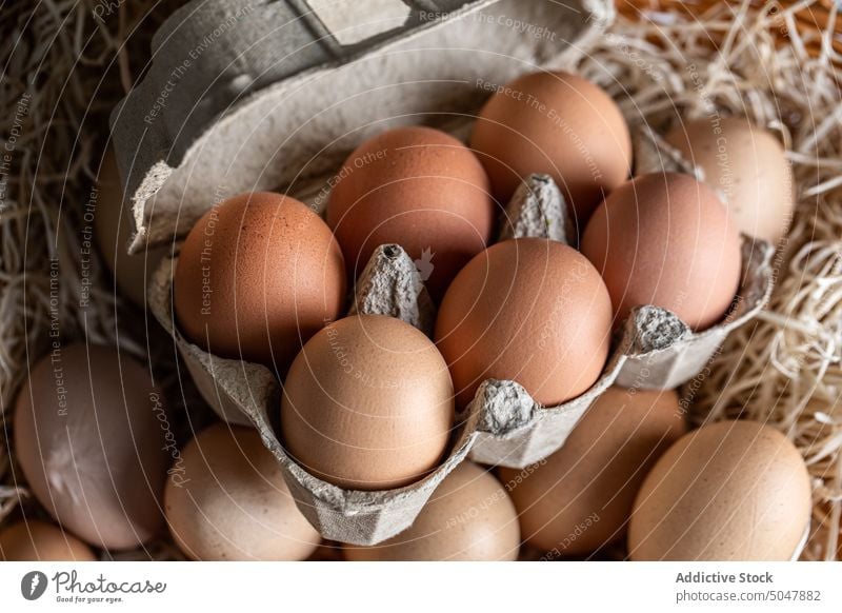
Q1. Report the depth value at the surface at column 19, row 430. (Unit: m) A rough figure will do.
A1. 0.34 metres

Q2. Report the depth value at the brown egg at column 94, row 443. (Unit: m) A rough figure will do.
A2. 0.34 metres

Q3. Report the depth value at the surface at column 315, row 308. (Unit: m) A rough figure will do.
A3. 0.31 metres

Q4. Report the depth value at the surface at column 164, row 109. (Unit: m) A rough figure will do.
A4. 0.31 metres

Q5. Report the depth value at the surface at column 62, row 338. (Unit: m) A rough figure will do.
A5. 0.37 metres

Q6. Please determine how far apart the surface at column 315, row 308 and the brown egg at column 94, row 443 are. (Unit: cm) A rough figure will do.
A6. 8 centimetres

